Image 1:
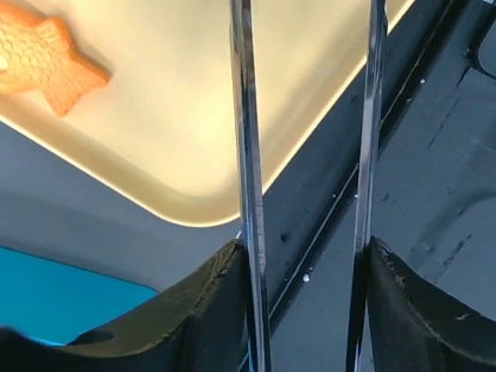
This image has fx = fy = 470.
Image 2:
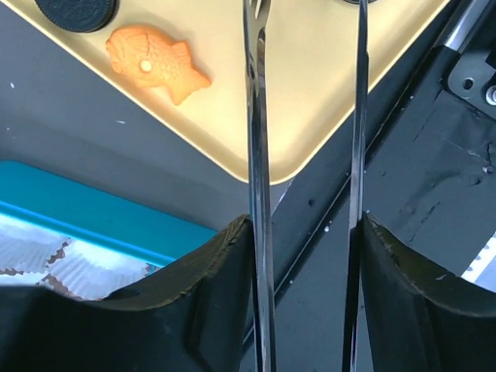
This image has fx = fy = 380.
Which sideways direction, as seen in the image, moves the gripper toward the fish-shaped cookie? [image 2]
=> left
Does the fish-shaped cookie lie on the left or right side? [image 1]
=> left
